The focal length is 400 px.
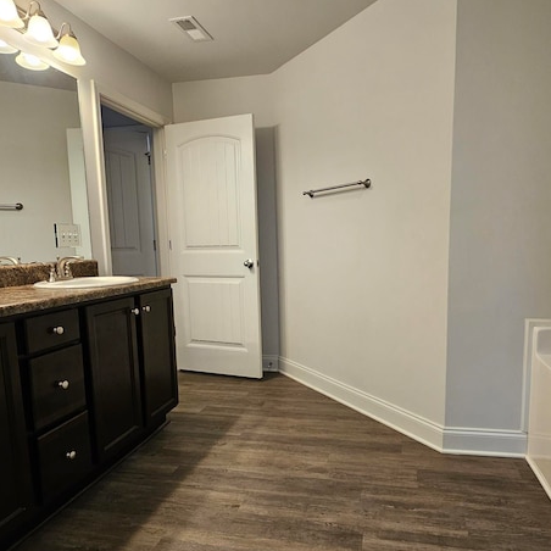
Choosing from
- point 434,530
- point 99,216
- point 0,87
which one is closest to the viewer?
point 434,530

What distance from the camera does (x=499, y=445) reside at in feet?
5.97

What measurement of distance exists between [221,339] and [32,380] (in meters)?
1.79

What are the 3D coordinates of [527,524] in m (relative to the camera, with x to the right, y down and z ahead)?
(0.92, 0.91, 1.36)

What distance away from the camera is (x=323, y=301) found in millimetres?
2727

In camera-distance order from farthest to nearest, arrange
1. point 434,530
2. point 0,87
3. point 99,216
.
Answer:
point 99,216 → point 0,87 → point 434,530

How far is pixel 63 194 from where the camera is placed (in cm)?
226

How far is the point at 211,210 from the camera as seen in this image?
3.10 metres

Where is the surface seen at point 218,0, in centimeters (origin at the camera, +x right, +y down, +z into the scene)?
(-29, -144, 219)

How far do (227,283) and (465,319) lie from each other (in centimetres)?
180

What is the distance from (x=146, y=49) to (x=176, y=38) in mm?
273

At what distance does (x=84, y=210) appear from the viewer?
2401 millimetres

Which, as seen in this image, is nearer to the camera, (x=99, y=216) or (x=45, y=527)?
(x=45, y=527)

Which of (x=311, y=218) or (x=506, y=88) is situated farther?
(x=311, y=218)

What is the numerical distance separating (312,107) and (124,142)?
5.28 ft

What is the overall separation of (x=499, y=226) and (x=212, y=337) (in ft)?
7.22

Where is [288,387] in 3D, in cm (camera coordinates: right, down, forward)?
(10, 82, 290)

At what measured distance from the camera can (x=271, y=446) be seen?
204 cm

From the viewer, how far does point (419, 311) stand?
6.54 ft

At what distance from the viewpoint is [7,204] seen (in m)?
1.99

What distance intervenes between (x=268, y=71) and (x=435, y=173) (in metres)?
1.80

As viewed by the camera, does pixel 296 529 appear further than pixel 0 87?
No

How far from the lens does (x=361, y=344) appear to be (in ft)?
7.92
